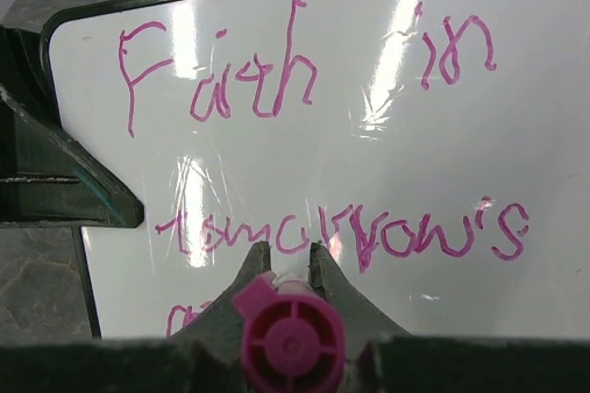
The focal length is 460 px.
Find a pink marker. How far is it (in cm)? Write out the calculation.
Location: (292, 335)
Opposite edges: (242, 337), (343, 337)
Span in pixels = 343 − 242 = 101 px
Actual span ≈ 1.3 cm
Distance = focal length × actual span ÷ span in pixels = 460 × 1.3 ÷ 101 = 5.9 cm
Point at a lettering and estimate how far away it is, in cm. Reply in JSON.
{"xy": [403, 241], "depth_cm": 20.1}
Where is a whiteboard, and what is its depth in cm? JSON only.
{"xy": [453, 119], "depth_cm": 18.6}
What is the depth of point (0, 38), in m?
0.23
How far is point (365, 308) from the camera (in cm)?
9.4
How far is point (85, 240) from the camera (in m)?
0.24
